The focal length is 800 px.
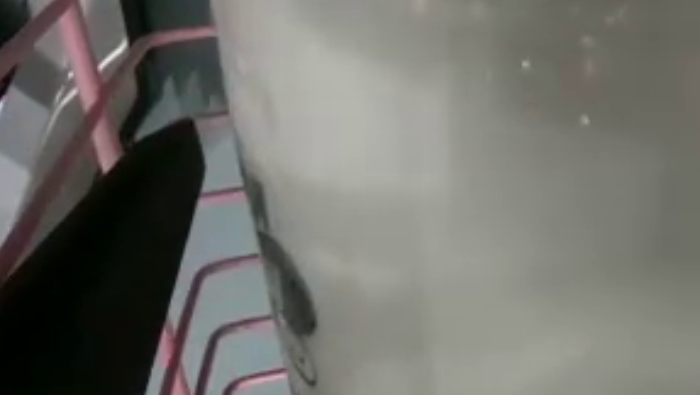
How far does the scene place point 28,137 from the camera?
59.0cm

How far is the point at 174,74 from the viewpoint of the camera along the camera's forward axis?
720 mm

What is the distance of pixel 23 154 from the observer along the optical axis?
597 mm

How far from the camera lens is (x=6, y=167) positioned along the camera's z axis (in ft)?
2.011

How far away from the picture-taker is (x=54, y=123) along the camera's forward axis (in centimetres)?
58.2
